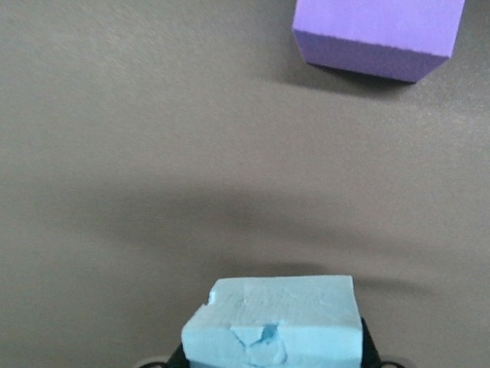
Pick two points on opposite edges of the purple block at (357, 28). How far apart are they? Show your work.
Actual size ≈ 6.3 cm
Edge pixels: (293, 28), (458, 28)
Apparent size = 458 - 293 = 165 px
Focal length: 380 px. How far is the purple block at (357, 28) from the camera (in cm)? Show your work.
Distance = focal length × actual size / apparent size = 380 × 6.3 / 165 = 14.5 cm
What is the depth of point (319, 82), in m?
0.20
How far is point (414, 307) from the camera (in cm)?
21.9
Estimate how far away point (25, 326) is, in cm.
24.4
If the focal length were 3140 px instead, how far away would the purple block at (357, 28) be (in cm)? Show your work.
Distance = focal length × actual size / apparent size = 3140 × 6.3 / 165 = 119.9 cm
